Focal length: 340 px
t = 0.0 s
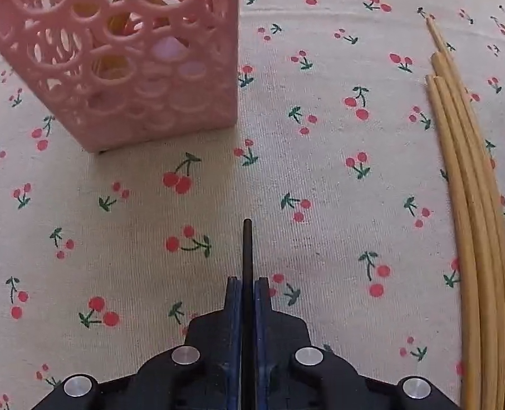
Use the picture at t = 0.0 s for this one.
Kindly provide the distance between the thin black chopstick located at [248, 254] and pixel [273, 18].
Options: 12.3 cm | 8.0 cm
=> 12.3 cm
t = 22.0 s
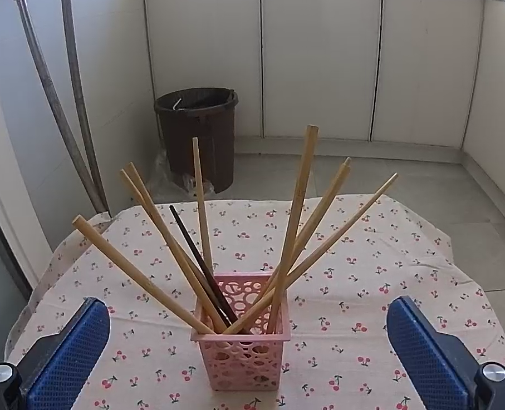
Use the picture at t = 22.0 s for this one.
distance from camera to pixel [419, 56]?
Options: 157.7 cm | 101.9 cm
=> 101.9 cm
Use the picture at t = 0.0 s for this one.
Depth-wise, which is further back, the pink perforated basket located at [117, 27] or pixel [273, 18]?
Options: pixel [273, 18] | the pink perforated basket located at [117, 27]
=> pixel [273, 18]
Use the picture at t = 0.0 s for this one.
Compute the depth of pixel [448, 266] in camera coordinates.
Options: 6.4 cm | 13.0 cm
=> 13.0 cm
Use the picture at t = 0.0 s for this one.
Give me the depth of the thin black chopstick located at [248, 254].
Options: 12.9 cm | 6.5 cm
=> 12.9 cm
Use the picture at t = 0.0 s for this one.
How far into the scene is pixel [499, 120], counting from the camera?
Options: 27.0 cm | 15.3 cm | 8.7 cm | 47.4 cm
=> 15.3 cm
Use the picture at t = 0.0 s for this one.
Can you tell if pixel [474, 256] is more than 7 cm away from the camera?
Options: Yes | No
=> Yes
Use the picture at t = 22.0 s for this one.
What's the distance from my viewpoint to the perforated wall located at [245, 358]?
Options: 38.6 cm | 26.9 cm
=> 26.9 cm
